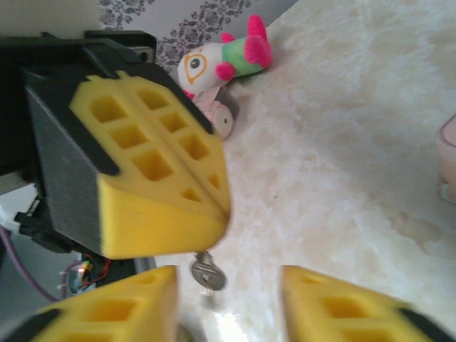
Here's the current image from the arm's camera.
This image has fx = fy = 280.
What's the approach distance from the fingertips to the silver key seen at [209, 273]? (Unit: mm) About 10 mm along the axis.
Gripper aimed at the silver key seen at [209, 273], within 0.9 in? Yes
